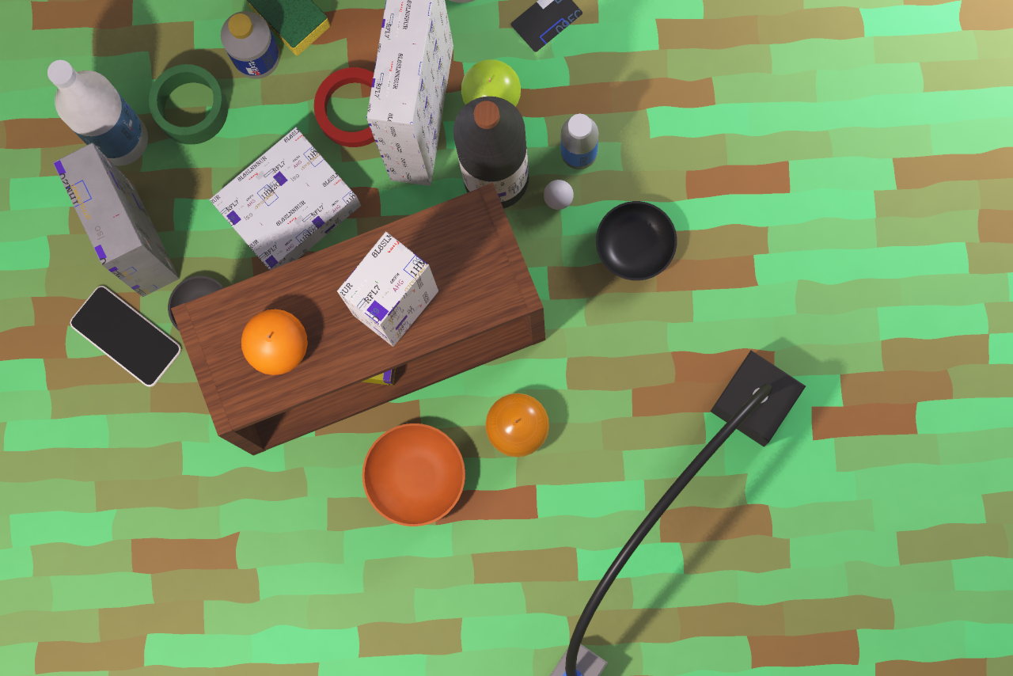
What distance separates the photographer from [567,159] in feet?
7.98

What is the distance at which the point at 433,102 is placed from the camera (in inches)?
92.39

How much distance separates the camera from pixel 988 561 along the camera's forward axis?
236.1 centimetres

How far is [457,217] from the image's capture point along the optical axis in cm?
219.9

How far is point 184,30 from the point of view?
2.51 metres

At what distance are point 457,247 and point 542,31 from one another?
442 millimetres

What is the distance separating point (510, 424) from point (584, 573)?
0.725ft

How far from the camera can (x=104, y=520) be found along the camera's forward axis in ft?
7.89

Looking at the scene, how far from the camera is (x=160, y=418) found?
2424mm

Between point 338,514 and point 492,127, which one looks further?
point 338,514

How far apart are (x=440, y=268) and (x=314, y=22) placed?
0.47 m

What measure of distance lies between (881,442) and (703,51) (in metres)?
0.57

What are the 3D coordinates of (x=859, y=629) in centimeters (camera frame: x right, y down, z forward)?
(45.3, 37.4, 235.2)

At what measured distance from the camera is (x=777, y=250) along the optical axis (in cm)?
243.3

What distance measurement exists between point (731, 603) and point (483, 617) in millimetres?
321

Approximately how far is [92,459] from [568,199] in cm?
71.5

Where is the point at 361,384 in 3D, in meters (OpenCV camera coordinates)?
(-0.191, 0.061, 2.405)

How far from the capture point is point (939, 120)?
2.45 meters

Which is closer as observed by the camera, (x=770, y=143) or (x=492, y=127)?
(x=492, y=127)

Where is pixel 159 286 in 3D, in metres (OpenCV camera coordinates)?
(-0.463, -0.068, 2.442)

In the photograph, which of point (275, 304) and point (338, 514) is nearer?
point (275, 304)
